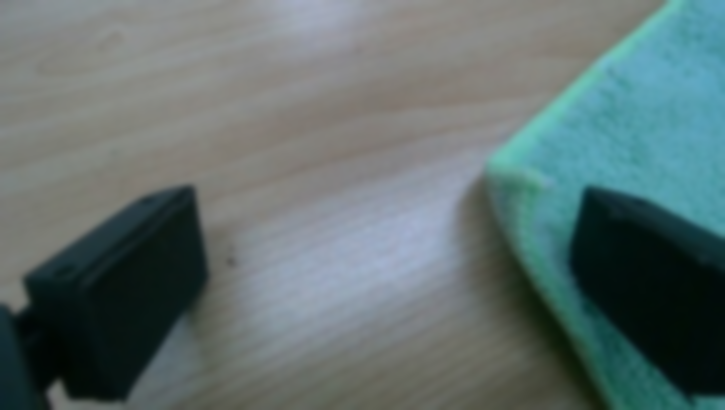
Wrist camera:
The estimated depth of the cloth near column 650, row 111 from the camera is 10.2 centimeters.
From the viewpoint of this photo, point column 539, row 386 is 8.6 centimeters away.
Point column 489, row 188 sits 9.4 centimeters from the camera.
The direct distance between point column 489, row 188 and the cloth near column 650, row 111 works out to 5.3 centimeters.
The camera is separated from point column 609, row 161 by 9.6 centimeters.
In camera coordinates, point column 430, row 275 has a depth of 9.6 centimeters.
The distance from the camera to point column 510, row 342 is 9.0 centimeters.
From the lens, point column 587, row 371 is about 7.9 centimeters away.
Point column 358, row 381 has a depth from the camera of 8.6 centimeters.
